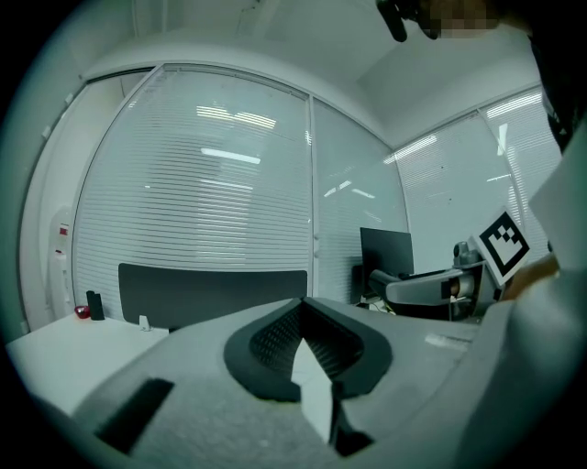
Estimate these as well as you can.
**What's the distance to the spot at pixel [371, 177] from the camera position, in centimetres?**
102.0 centimetres

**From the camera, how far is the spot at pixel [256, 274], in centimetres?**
51.6 centimetres

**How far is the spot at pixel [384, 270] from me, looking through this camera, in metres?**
0.687 metres

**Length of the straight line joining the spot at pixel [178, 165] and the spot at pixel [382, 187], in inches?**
56.6 inches

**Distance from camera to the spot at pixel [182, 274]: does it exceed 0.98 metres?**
no

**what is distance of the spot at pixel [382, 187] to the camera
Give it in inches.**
42.8 inches

